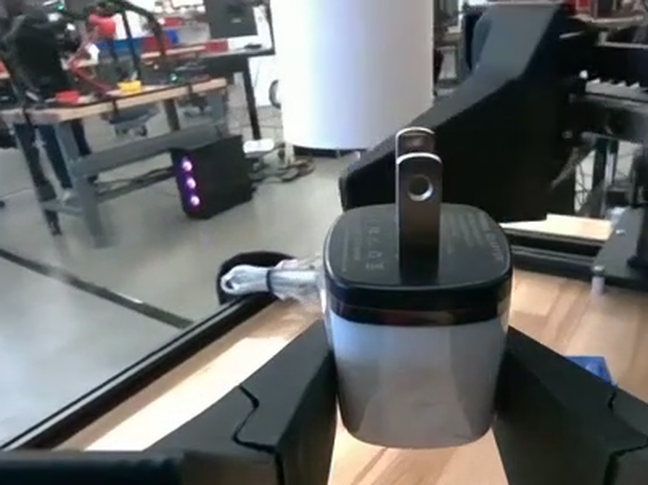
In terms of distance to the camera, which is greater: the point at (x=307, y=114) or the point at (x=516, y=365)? The point at (x=307, y=114), it's more distant.
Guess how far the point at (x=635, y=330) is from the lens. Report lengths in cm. I'd estimate 45.6cm.
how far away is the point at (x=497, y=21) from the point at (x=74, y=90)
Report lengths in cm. They're about 367.0cm apart.
